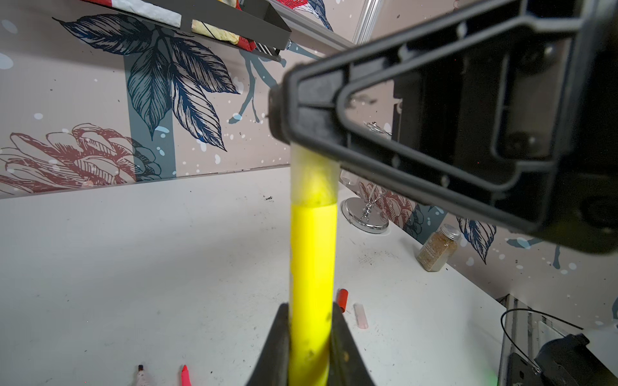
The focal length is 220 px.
[INFO] distance camera to the spice jar: 53.1 centimetres
[INFO] the spice jar length: 12.0 centimetres
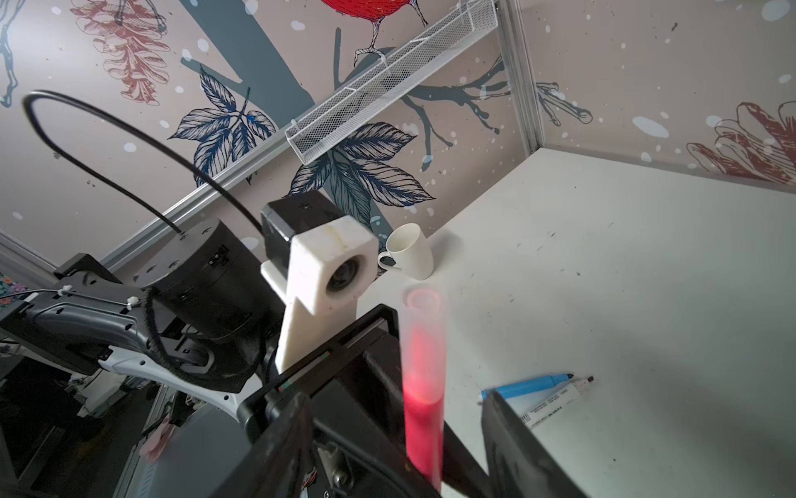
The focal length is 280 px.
[INFO] distance camera to the white mug: 60.6 centimetres
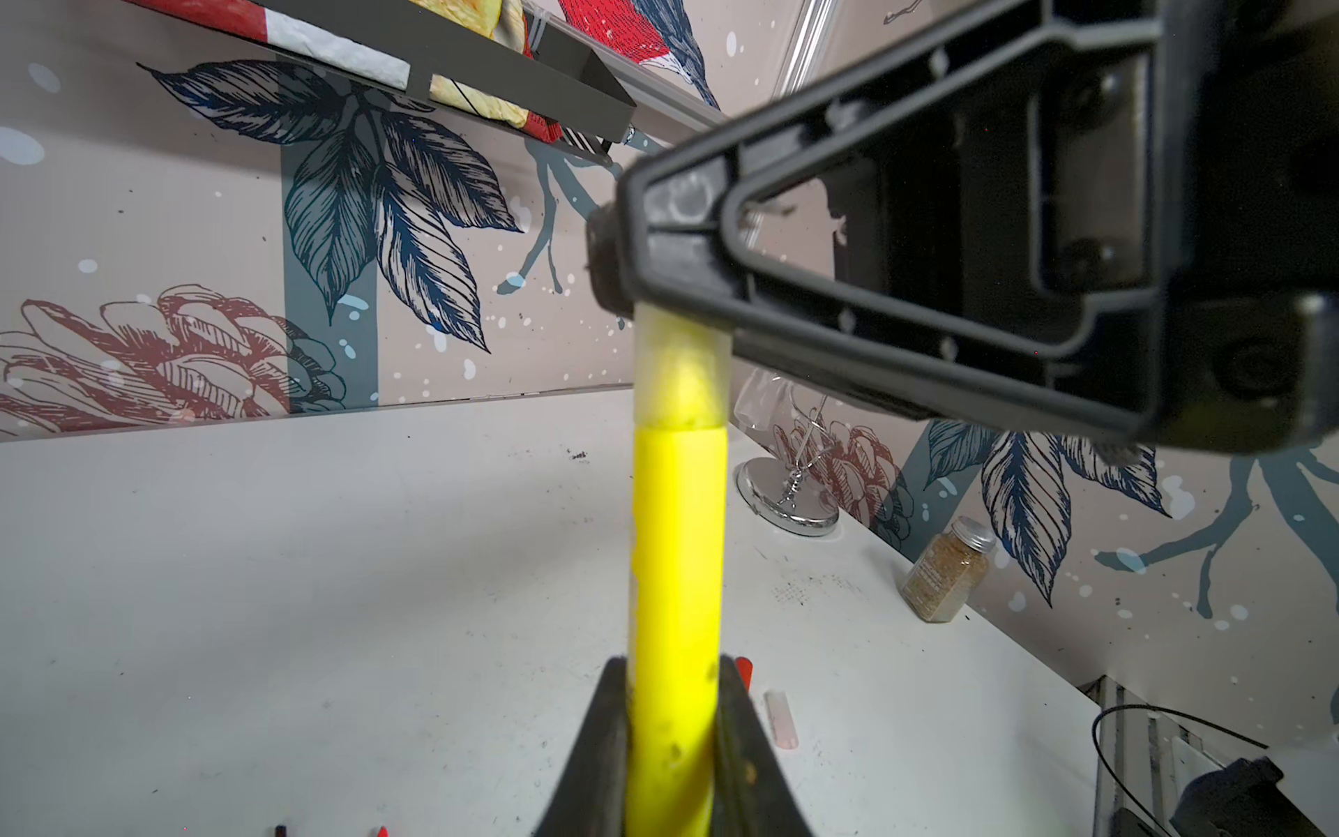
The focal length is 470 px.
[INFO] distance camera to the spice jar: 52.5 centimetres
